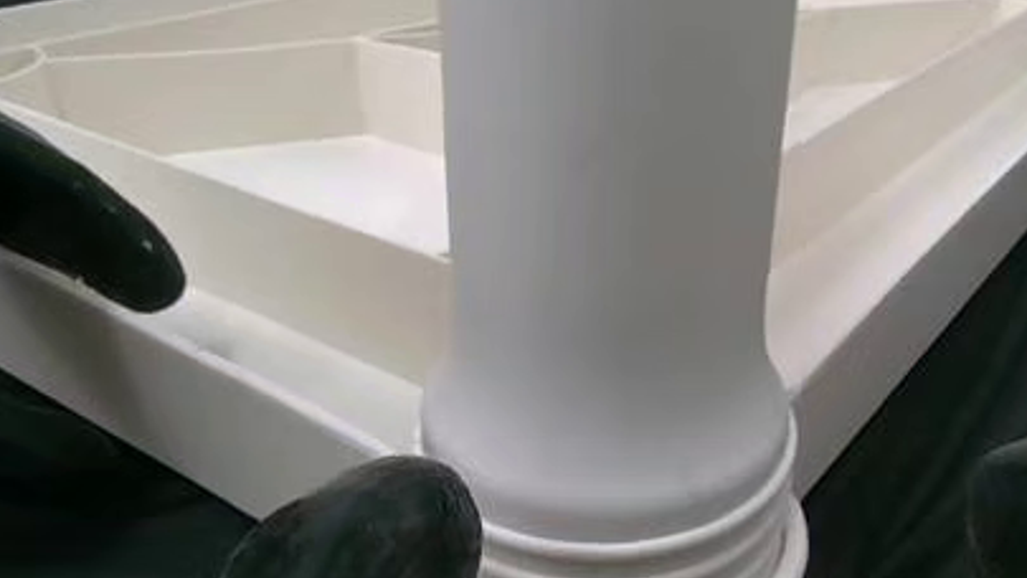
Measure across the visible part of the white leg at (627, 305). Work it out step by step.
True span ~ 3.6 cm
Edge pixels: (456, 303), (760, 307)
Span in the image = sqrt((760 - 456)**2 + (307 - 303)**2) = 304 px
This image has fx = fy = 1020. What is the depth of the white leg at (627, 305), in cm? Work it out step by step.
Distance from the camera = focal length * true span / span in the image = 1020 * 3.6 / 304 = 12.1 cm
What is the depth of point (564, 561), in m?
0.123
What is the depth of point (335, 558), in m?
0.073
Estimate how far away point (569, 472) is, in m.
0.121
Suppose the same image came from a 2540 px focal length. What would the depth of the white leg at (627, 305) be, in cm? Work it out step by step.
Distance from the camera = focal length * true span / span in the image = 2540 * 3.6 / 304 = 30.1 cm
